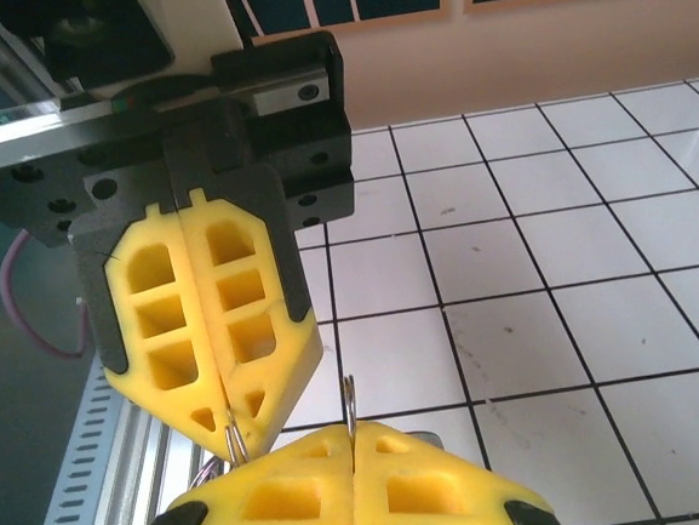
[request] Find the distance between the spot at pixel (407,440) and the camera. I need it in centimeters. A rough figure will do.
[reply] About 8 centimeters.
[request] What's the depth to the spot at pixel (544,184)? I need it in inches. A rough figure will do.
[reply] It's about 21 inches away.
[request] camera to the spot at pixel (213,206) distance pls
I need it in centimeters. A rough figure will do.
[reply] Somewhere near 12 centimeters.
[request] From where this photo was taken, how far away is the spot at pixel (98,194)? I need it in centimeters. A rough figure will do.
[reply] 12 centimeters or so.
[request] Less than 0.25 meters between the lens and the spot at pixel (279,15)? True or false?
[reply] False
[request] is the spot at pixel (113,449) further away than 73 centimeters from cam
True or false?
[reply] False
